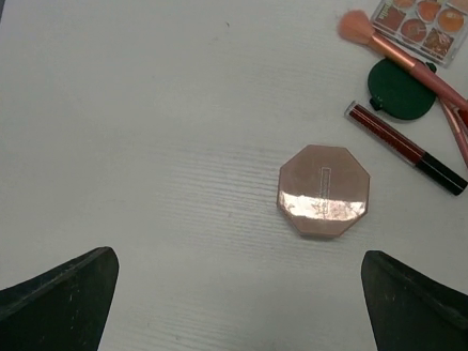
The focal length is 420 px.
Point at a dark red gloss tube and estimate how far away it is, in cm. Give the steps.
Location: (411, 152)
Edge pixels: (349, 107), (462, 190)
Apparent size = √((462 - 349)² + (190 - 107)²) = 140 px
Physical size ≈ 10.2 cm
Depth = focal length · physical size / apparent size = 420 · 10.2 / 140 = 30.6 cm
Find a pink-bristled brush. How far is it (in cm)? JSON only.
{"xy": [355, 27], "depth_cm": 31.8}
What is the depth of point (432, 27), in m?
0.32
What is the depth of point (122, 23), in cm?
34.1
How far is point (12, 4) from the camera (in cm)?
35.0
